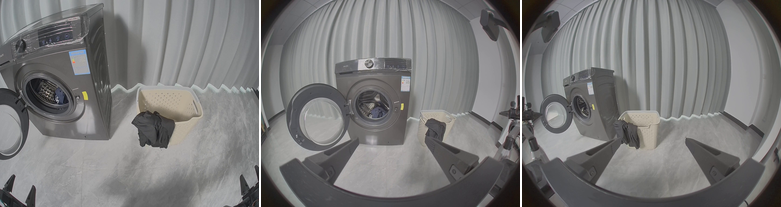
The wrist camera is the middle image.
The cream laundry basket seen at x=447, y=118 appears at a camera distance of 70.7 cm.
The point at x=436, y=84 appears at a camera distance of 106.3 cm.
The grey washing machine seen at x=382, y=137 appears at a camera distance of 65.3 cm.
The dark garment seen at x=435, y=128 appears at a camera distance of 50.7 cm.
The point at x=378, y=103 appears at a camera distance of 84.2 cm.
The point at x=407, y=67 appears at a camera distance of 43.9 cm.
